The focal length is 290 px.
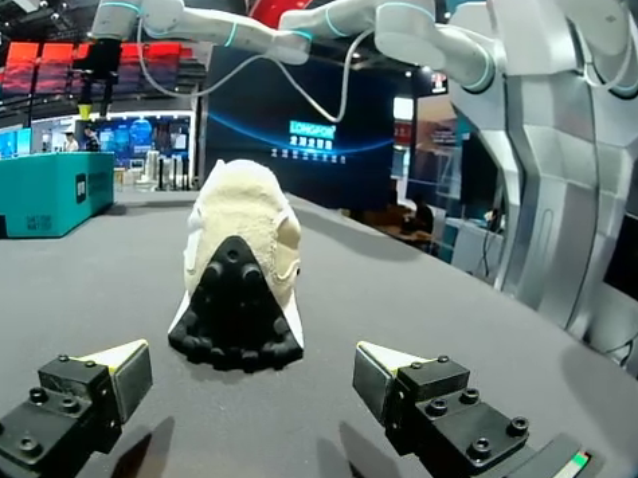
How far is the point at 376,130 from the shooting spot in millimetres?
2770

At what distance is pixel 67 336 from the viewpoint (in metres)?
0.136

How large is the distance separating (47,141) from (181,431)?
7.281 meters

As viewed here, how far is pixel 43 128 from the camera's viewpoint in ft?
12.061

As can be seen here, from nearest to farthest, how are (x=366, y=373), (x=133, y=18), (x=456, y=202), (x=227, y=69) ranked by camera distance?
(x=366, y=373) → (x=133, y=18) → (x=227, y=69) → (x=456, y=202)

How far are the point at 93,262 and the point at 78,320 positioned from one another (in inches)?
5.43

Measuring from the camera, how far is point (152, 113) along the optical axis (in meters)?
4.967

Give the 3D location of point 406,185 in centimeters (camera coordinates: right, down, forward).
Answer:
(153.8, -90.9, 473.9)

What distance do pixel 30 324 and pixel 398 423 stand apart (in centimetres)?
25.4

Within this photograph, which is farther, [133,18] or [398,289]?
[133,18]

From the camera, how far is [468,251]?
1.140 meters

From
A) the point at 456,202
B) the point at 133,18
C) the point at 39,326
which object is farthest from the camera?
the point at 456,202

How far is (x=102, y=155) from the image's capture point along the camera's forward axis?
490 mm

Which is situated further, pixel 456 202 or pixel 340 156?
pixel 340 156

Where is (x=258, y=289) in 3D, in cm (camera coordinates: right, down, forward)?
(-3.1, 2.6, 14.5)

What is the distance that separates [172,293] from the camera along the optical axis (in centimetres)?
23.6

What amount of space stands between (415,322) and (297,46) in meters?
0.751

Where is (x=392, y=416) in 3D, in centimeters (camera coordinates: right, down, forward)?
(2.7, 5.6, 7.7)

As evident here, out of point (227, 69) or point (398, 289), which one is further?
point (227, 69)

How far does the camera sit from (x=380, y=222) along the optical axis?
420.1cm

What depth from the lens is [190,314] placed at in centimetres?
15.4

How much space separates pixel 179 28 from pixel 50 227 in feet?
1.805

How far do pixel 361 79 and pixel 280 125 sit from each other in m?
1.046
